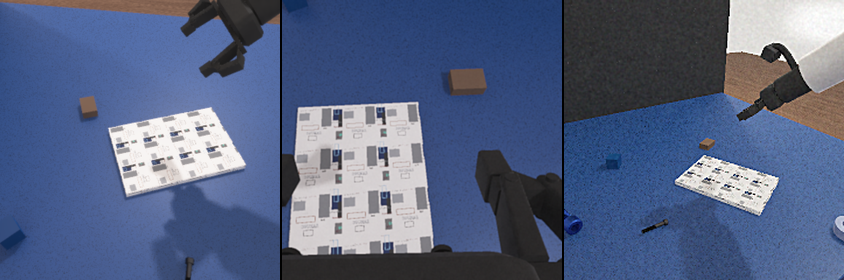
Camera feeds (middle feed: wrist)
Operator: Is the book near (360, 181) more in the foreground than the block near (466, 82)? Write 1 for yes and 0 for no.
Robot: 1
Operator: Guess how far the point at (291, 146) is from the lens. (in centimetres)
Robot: about 30.6cm
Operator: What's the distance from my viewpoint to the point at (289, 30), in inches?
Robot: about 14.3in
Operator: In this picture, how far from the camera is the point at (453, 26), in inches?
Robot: about 15.7in
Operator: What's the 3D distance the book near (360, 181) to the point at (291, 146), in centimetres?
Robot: about 9.6cm
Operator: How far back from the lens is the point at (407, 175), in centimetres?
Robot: about 29.9cm
